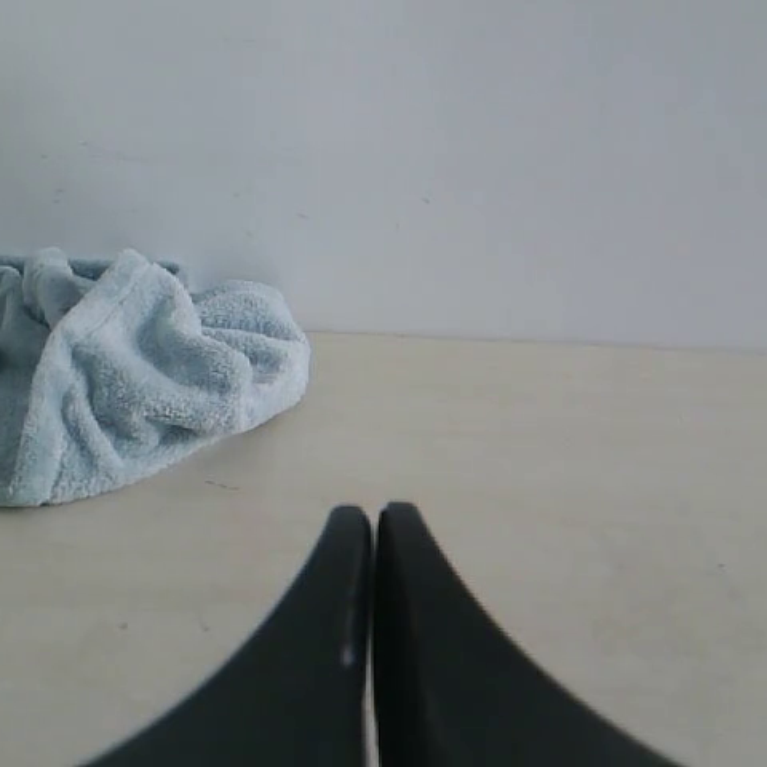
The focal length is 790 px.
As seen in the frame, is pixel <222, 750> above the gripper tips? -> no
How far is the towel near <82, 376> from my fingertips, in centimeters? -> 38.5
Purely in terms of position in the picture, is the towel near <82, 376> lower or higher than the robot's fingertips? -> higher
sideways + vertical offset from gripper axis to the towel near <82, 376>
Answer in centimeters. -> 17.1 to the left and 10.3 down
